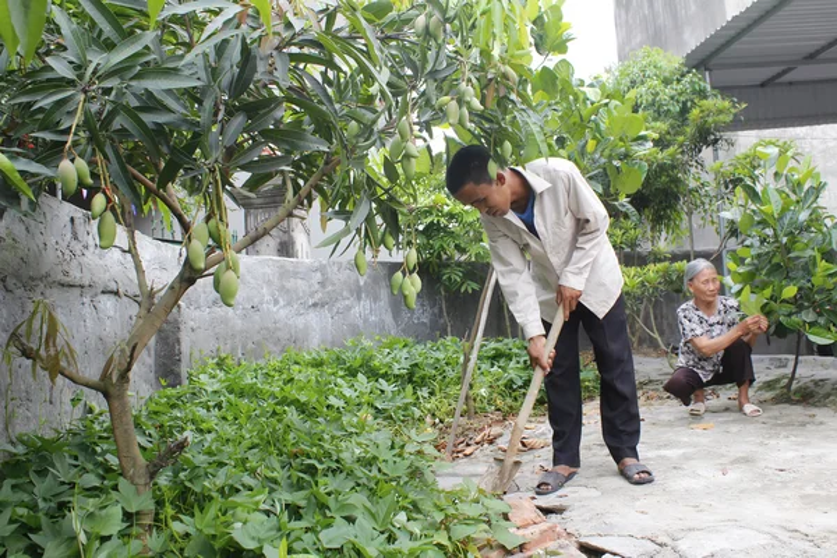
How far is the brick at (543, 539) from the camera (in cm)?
235.2
